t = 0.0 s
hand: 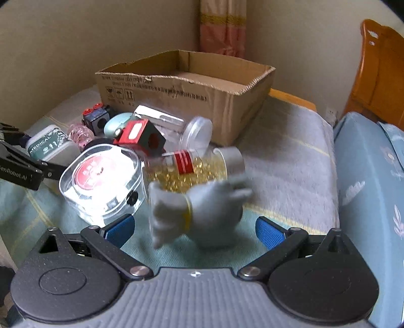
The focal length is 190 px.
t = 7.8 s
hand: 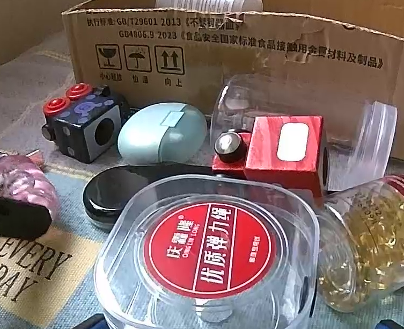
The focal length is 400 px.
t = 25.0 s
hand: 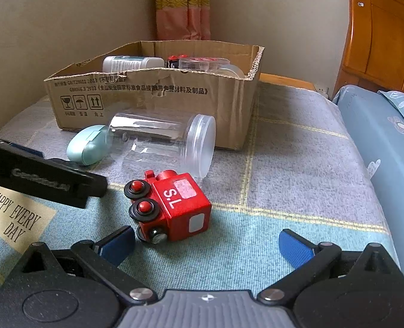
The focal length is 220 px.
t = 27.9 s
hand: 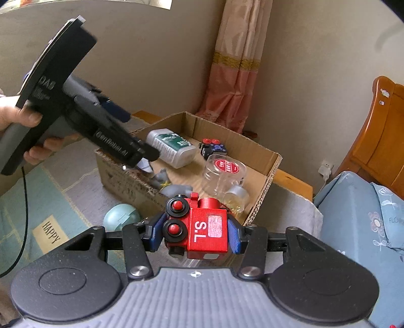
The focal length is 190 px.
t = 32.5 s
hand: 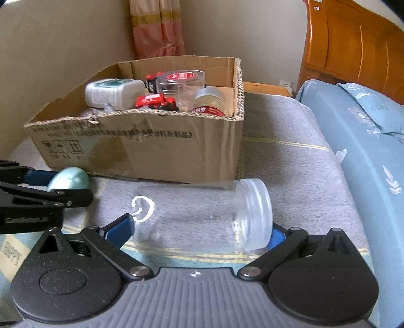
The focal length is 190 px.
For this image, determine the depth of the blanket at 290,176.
approximately 18.9 centimeters

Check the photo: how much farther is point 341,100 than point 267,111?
approximately 33.1 centimeters

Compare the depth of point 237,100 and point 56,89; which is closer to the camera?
point 237,100

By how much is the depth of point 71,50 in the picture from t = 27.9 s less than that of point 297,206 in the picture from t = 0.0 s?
8.7 centimeters

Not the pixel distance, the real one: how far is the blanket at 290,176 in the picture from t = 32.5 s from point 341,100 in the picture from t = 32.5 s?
approximately 77.6 centimeters

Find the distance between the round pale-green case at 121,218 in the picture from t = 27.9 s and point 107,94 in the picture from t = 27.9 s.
approximately 40.5 centimeters

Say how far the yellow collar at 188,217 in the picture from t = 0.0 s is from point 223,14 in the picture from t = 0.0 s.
approximately 94.5 centimeters

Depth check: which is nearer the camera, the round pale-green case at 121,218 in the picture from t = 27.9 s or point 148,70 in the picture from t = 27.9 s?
the round pale-green case at 121,218 in the picture from t = 27.9 s

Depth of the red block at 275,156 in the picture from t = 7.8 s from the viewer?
approximately 15.1 centimeters

